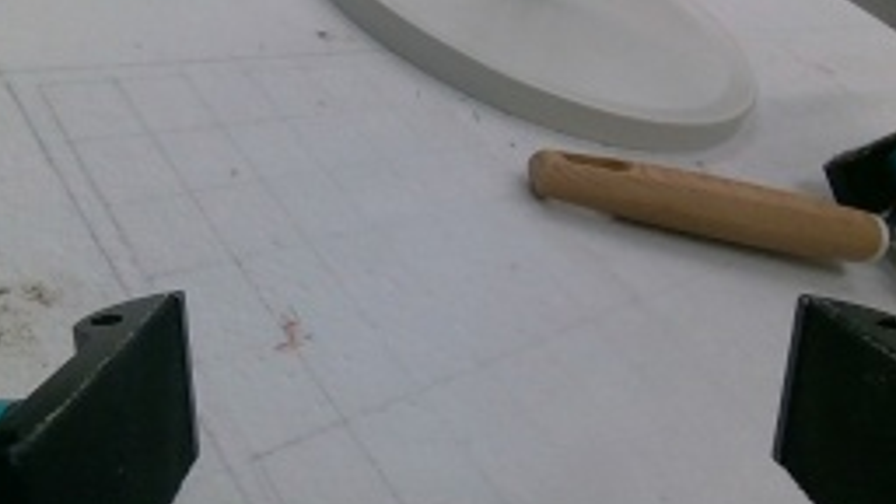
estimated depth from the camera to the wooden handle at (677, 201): 23.1cm
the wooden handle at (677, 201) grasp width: 1.8cm
